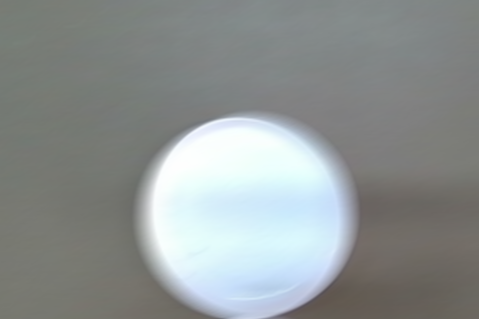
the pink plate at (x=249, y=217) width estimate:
18.6 centimetres.
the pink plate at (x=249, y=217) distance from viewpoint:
54.5 centimetres.
